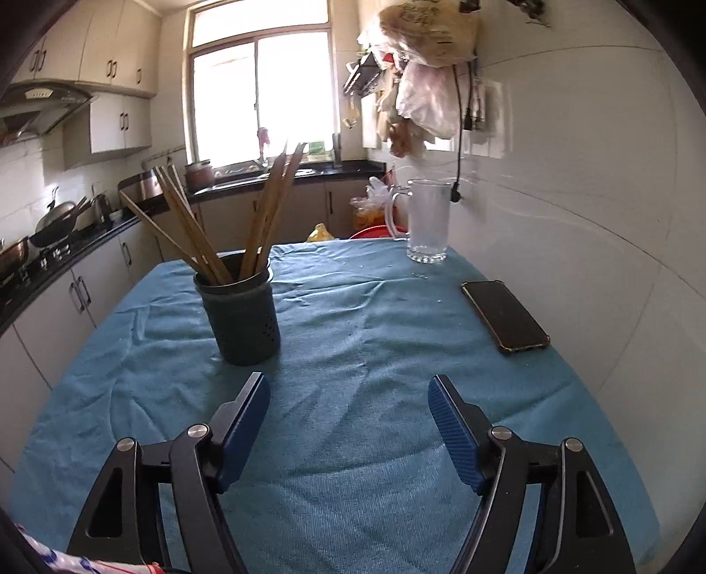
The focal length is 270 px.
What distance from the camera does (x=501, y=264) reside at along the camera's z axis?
53.4 centimetres

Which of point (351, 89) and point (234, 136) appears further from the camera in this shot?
point (234, 136)

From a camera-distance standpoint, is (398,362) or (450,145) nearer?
(398,362)

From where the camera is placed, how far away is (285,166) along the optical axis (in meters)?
0.226

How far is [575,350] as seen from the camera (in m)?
0.330

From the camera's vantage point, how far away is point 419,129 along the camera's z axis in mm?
790

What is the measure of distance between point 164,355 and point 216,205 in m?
1.316

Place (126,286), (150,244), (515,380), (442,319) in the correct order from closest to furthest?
(515,380) < (442,319) < (126,286) < (150,244)

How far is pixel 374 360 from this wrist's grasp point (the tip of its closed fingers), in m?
0.155

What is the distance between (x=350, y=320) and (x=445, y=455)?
0.663 ft

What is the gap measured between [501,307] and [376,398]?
227 mm

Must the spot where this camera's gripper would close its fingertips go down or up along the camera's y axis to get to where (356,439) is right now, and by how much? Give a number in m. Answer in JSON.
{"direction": "down", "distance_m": 0.073}

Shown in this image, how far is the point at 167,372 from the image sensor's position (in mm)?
260

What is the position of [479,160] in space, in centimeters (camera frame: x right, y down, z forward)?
(31.7, -34.9, 53.1)

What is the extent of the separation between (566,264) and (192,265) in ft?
1.742

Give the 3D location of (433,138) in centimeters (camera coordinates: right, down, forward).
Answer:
(28.0, -54.4, 73.4)

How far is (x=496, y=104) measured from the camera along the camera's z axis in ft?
1.313

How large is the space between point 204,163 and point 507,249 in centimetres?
184.4

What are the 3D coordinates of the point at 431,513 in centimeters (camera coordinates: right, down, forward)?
(5.8, 14.4, 14.0)

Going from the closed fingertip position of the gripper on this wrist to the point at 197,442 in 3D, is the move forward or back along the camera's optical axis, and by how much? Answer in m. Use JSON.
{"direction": "back", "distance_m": 0.065}

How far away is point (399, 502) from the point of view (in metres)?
0.151

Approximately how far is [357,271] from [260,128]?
5.205 feet

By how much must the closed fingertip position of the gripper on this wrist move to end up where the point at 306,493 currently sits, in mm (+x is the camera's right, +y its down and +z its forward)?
(-31, 100, 31)

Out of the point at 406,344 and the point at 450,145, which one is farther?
the point at 450,145

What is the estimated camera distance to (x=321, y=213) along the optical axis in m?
1.441

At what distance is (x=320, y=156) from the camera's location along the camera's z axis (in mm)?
1770

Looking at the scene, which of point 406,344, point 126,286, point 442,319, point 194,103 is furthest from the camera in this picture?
point 194,103
